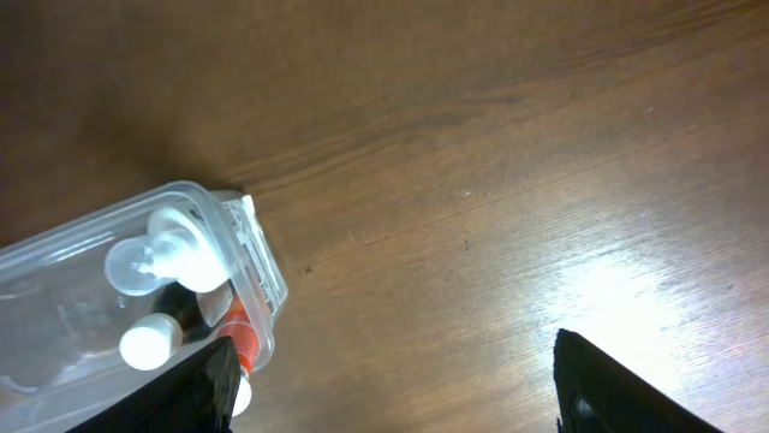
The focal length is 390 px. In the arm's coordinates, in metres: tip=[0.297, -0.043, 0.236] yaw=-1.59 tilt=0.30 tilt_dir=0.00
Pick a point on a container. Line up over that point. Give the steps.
Container: at (67, 314)
Going straight down, the gripper lands at: (384, 219)
Offset right in the image ≈ -0.291 m
Offset up in the image ≈ -0.091 m
Image right, in the arm's axes = (cos(yaw), sin(yaw)) = (cos(-1.59), sin(-1.59)) = (-0.019, -1.000)
Image up, in the arm's axes = (-sin(yaw), cos(yaw)) = (1.000, -0.019)
Move = offset right × image right + offset up × image up = -0.291 × (-0.019, -1.000) + (-0.091) × (1.000, -0.019) = (-0.085, 0.293) m
Goal = tip + move = (0.297, -0.043) + (-0.085, 0.293) = (0.212, 0.250) m
Distance to move = √((-0.085)² + 0.293²) = 0.305 m
Lined up already (within 0.02 m)? 0.305 ≥ 0.02, so no
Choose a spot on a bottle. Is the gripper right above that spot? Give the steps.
Bottle: at (185, 318)
Going straight down, the gripper lands at: (384, 219)
Offset right in the image ≈ -0.138 m
Offset up in the image ≈ -0.059 m
Image right, in the arm's axes = (cos(yaw), sin(yaw)) = (cos(-1.59), sin(-1.59)) = (-0.019, -1.000)
Image up, in the arm's axes = (-sin(yaw), cos(yaw)) = (1.000, -0.019)
Move = offset right × image right + offset up × image up = -0.138 × (-0.019, -1.000) + (-0.059) × (1.000, -0.019) = (-0.056, 0.139) m
Goal = tip + move = (0.297, -0.043) + (-0.056, 0.139) = (0.241, 0.096) m
Distance to move = √((-0.056)² + 0.139²) = 0.150 m
Lined up (within 0.02 m)? 0.150 ≥ 0.02, so no
